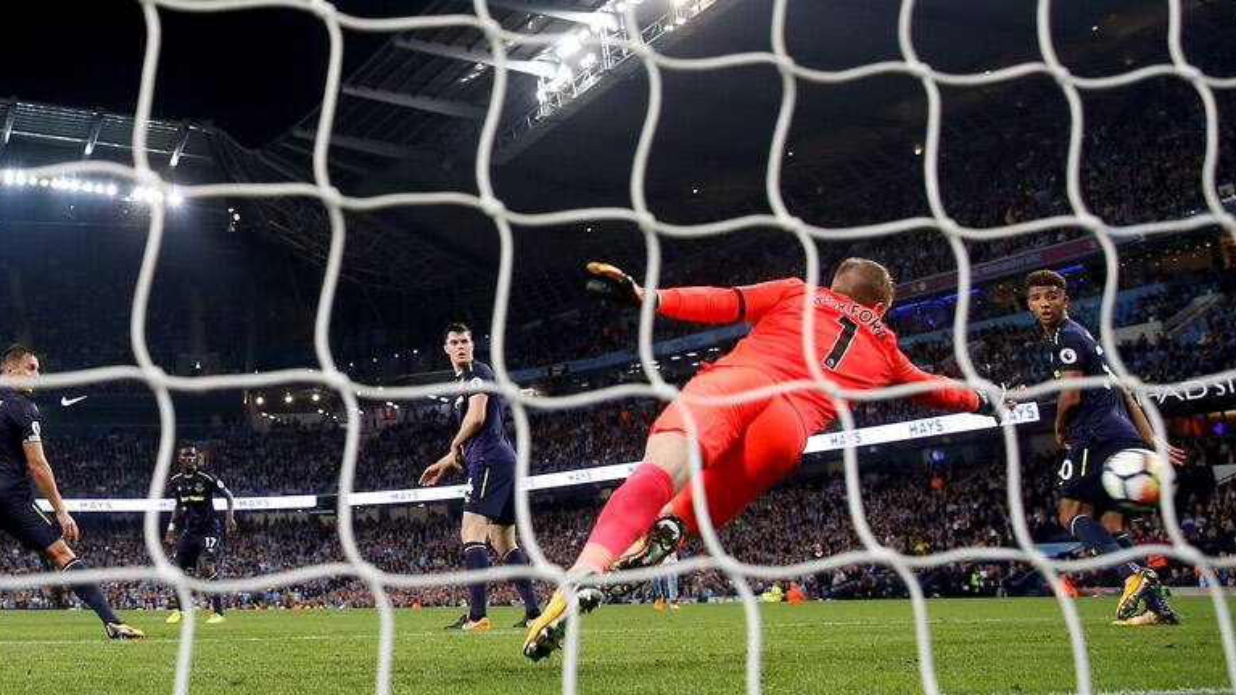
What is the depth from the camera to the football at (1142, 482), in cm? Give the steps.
Edge pixels: (1100, 479), (1173, 479)
Real size parallel to the image plane ≈ 35.6 cm
Apparent size = 1173 - 1100 = 73 px
Focal length ≈ 1130 px
Depth = focal length * real size / apparent size = 1130 * 35.6 / 73 = 551.1 cm
